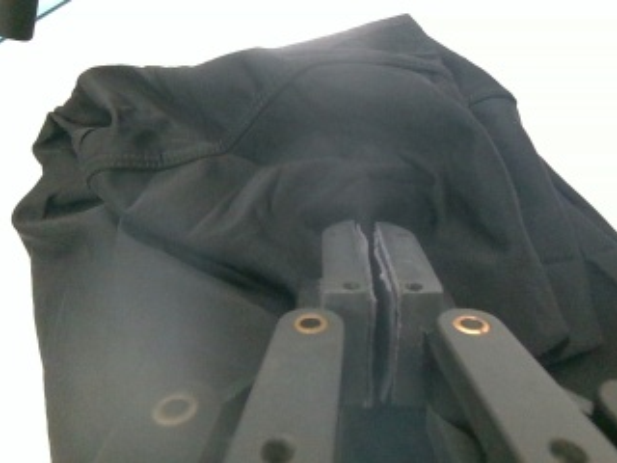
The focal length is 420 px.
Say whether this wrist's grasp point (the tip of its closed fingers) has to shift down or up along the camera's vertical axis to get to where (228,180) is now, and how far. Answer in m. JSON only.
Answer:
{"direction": "up", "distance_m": 0.027}

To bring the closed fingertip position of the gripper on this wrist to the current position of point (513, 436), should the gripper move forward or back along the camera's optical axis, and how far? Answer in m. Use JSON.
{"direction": "back", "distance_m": 0.064}

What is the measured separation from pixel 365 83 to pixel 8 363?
18.2cm

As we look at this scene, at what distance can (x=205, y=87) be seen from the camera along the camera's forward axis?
18.4 cm

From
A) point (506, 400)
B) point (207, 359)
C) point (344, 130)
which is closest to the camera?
point (506, 400)

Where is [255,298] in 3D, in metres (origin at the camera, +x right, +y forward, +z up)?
(-0.018, 0.145, -0.023)

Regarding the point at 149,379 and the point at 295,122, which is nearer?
the point at 149,379

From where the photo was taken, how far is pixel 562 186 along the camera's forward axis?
158 millimetres

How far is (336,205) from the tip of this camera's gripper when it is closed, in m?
0.043

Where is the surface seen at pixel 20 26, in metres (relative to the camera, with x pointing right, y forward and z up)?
(-0.116, 0.172, 0.083)

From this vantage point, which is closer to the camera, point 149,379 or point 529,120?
point 149,379

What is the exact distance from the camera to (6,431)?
0.519ft

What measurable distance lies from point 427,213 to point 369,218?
0.073 ft

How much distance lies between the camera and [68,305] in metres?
0.170

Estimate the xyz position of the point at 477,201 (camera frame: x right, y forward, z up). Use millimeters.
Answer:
(59, 143, 10)

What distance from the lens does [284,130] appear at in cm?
17.2

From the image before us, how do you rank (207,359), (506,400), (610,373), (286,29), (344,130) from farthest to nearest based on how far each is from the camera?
(286,29), (344,130), (207,359), (610,373), (506,400)

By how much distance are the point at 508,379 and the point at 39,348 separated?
0.565 feet

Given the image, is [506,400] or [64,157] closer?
[506,400]

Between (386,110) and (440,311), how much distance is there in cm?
10.4

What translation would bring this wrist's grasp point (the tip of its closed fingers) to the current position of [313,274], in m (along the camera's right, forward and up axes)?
(-0.012, 0.029, -0.008)

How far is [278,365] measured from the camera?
0.203 feet

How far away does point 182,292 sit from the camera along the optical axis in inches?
6.06

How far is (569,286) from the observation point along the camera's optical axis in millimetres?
124

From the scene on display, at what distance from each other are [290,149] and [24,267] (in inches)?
5.38

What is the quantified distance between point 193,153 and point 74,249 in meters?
0.065

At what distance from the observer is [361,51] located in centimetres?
17.4
